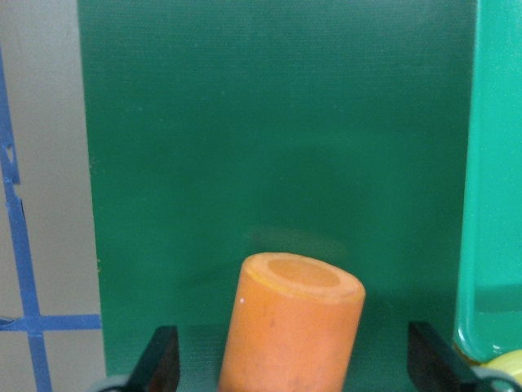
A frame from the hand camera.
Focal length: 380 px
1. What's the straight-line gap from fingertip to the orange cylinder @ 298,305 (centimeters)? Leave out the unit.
3.8
